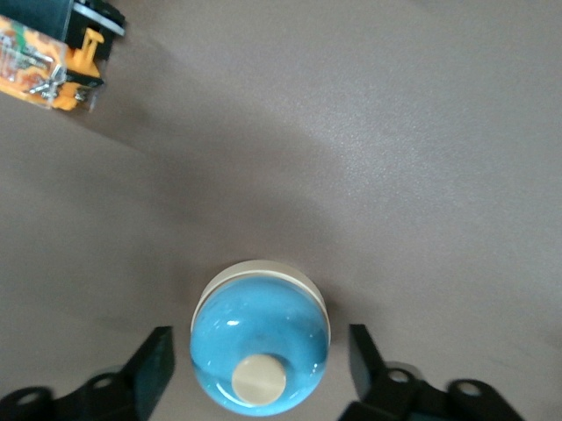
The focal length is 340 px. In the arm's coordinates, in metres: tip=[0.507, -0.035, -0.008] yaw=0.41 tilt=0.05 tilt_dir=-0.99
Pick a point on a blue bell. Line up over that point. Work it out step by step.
Blue bell: at (261, 344)
Spot straight below the gripper: (260, 335)
Gap right in the image ≈ 0.003 m
Gap up in the image ≈ 0.016 m, ignoring height (the point only appears below the landing spot because of the viewpoint)
Image right, in the arm's axes = (cos(yaw), sin(yaw)) = (cos(0.41), sin(0.41)) = (0.917, 0.399)
Image up, in the arm's axes = (-sin(yaw), cos(yaw)) = (-0.399, 0.917)
Move = gap right × image right + gap up × image up = 0.003 × (0.917, 0.399) + 0.016 × (-0.399, 0.917) = (-0.004, 0.016) m
Goal = tip + move = (0.507, -0.035) + (-0.004, 0.016) = (0.503, -0.019) m
Length of the move = √((-0.004)² + 0.016²) = 0.016 m
Lined up before the move (within 0.02 m)? 0.016 < 0.02, so yes
